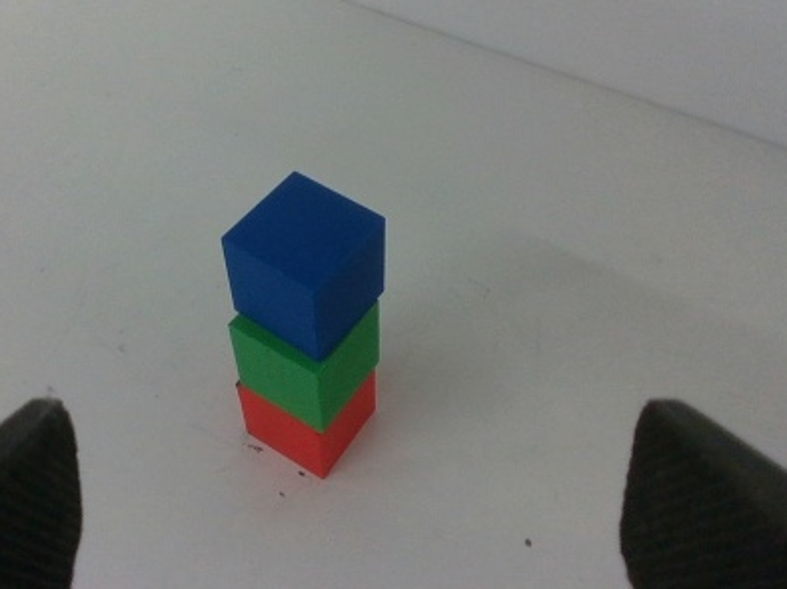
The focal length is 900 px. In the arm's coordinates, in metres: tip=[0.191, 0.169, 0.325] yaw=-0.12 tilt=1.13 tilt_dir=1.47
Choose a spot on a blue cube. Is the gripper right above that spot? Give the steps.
Blue cube: pixel (304, 248)
Where the gripper would land: below the picture
Gap right in the picture ≈ -0.013 m
Gap up in the picture ≈ 0.190 m
Picture right, in the arm's axes = (cos(yaw), sin(yaw)) = (cos(-0.12), sin(-0.12)) = (0.993, -0.120)
Picture up, in the arm's axes = (-sin(yaw), cos(yaw)) = (0.120, 0.993)
Move = gap right × picture right + gap up × picture up = -0.013 × (0.993, -0.120) + 0.190 × (0.120, 0.993) = (0.010, 0.190) m
Target = tip + move = (0.191, 0.169) + (0.010, 0.190) = (0.201, 0.359) m
Distance to move = √(0.010² + 0.190²) = 0.190 m
Lined up (within 0.02 m)? 0.190 ≥ 0.02, so no
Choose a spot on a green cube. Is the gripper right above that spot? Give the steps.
Green cube: pixel (304, 386)
Where the gripper would land: below the picture
Gap right in the picture ≈ -0.016 m
Gap up in the picture ≈ 0.170 m
Picture right, in the arm's axes = (cos(yaw), sin(yaw)) = (cos(-0.12), sin(-0.12)) = (0.993, -0.120)
Picture up, in the arm's axes = (-sin(yaw), cos(yaw)) = (0.120, 0.993)
Move = gap right × picture right + gap up × picture up = -0.016 × (0.993, -0.120) + 0.170 × (0.120, 0.993) = (0.005, 0.171) m
Target = tip + move = (0.191, 0.169) + (0.005, 0.171) = (0.196, 0.340) m
Distance to move = √(0.005² + 0.171²) = 0.171 m
Lined up (within 0.02 m)? 0.171 ≥ 0.02, so no
